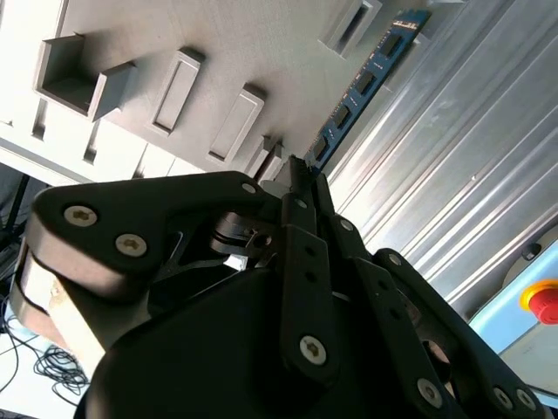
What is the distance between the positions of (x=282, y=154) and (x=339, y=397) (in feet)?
0.696

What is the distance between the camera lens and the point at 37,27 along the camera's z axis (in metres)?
0.225

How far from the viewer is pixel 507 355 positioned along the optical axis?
0.336m

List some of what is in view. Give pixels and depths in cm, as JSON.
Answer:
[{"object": "fixture", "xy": [180, 82], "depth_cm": 22.8}, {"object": "ram", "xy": [362, 83], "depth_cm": 14.9}]

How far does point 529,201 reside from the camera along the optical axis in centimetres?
28.9

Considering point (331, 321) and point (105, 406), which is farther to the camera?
point (331, 321)

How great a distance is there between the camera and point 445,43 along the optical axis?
0.227 metres

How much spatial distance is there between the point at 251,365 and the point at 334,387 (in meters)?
0.017

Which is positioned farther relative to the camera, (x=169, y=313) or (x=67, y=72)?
(x=67, y=72)

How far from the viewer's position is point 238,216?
0.356 ft

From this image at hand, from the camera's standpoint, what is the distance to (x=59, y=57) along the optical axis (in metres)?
0.206

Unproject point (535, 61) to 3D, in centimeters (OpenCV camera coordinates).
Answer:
(17.6, -9.9, 23.3)

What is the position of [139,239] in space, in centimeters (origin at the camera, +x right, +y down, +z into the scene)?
(-3.0, 0.7, 7.6)

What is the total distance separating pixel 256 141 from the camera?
0.257 meters

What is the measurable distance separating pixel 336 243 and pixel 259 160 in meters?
0.142

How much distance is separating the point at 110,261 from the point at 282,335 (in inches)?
1.44

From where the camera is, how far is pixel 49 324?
81 millimetres

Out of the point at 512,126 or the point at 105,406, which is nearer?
the point at 105,406
